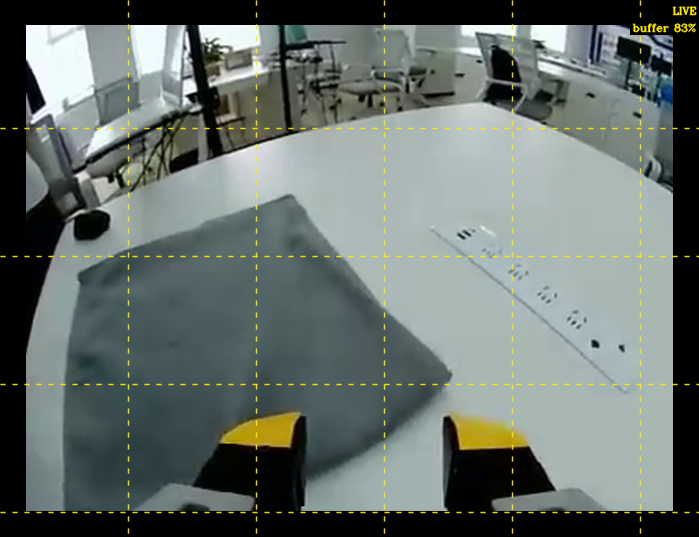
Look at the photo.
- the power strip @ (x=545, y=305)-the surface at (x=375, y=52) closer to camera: the power strip @ (x=545, y=305)
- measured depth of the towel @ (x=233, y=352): 0.3 m
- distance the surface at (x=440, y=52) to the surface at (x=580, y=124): 2.0 m
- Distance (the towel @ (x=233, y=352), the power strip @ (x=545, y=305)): 0.3 m
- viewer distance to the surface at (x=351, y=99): 3.2 m
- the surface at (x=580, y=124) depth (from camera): 1.9 m
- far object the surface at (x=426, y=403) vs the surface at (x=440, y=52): the surface at (x=440, y=52)
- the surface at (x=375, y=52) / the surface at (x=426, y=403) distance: 3.5 m
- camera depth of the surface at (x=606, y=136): 1.7 m
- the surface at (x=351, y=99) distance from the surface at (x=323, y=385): 3.5 m
